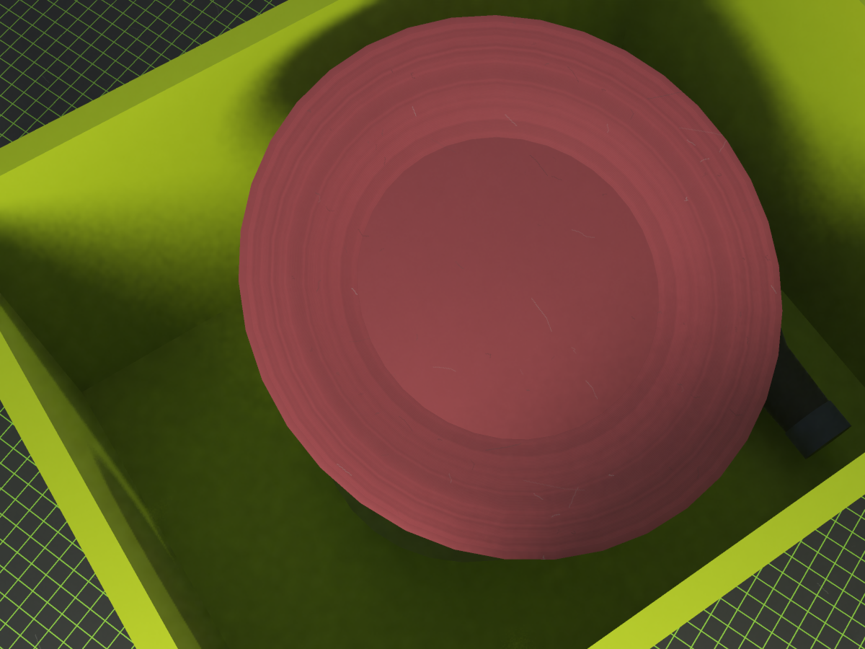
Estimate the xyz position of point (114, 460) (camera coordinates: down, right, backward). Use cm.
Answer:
(7.1, -16.6, -59.6)

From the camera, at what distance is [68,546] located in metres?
0.620

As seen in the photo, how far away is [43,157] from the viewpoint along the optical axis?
0.463m

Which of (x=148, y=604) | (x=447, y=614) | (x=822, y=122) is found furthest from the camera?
(x=447, y=614)

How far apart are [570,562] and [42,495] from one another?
29.2cm

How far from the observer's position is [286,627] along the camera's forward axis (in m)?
0.602

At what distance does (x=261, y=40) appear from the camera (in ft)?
1.586

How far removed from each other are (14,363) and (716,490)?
0.384m

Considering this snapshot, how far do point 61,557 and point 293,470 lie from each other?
13.2cm

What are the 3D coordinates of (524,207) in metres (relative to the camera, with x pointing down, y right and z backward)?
(-0.051, 0.040, -0.502)

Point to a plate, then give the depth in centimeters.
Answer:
(509, 287), 49.1 centimeters

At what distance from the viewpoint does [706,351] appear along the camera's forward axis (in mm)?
496

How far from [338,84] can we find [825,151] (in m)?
0.254

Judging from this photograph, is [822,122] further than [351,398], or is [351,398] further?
[822,122]

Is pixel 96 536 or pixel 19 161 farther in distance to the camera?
pixel 19 161

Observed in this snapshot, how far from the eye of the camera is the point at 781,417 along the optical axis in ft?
2.016

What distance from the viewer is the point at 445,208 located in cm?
49.4

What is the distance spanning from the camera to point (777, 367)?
613 millimetres
